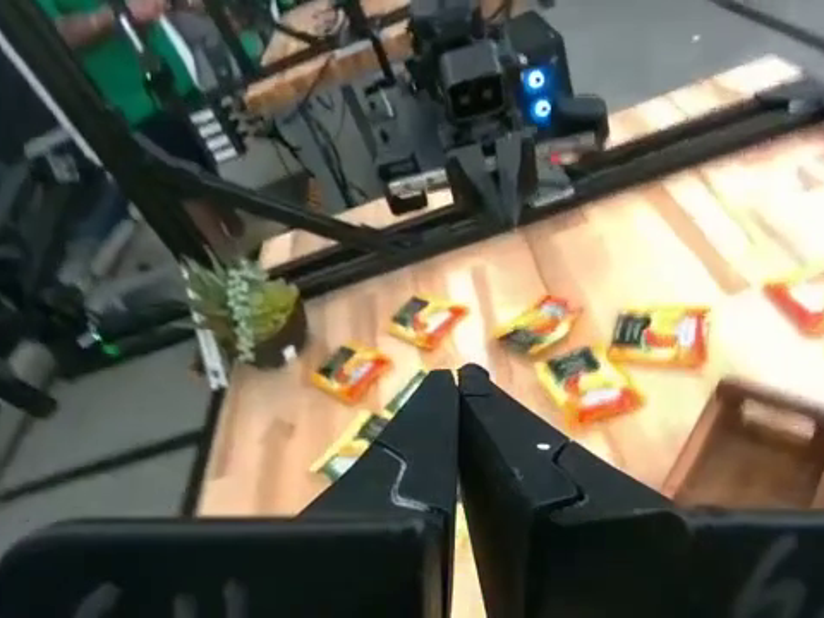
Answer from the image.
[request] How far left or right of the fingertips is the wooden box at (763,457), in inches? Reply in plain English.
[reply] Measured left/right from the fingertips, the wooden box at (763,457) sits 8.8 in right.
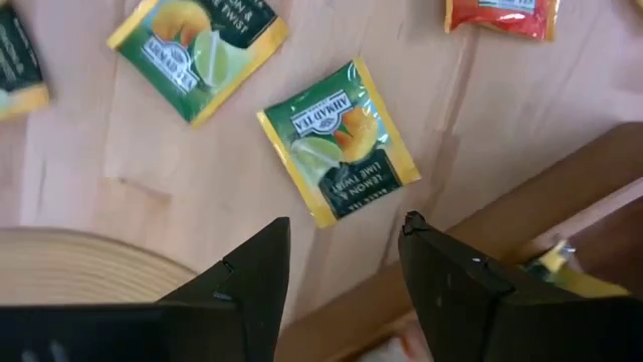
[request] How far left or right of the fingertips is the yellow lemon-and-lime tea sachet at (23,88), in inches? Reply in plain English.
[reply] Measured left/right from the fingertips, the yellow lemon-and-lime tea sachet at (23,88) sits 6.9 in left.
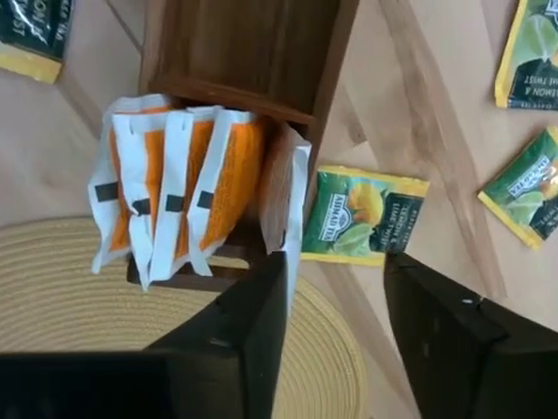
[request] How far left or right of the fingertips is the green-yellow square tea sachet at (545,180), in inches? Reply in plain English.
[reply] Measured left/right from the fingertips, the green-yellow square tea sachet at (545,180) sits 6.0 in right.
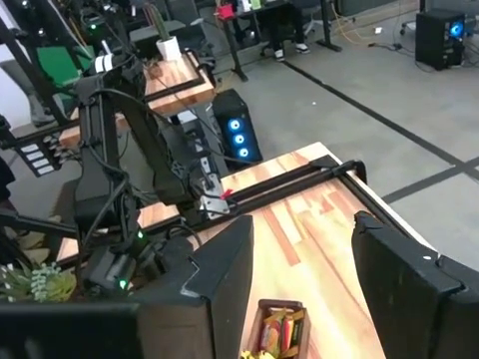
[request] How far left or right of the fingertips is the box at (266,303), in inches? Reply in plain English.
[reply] Measured left/right from the fingertips, the box at (266,303) sits 1.1 in left.
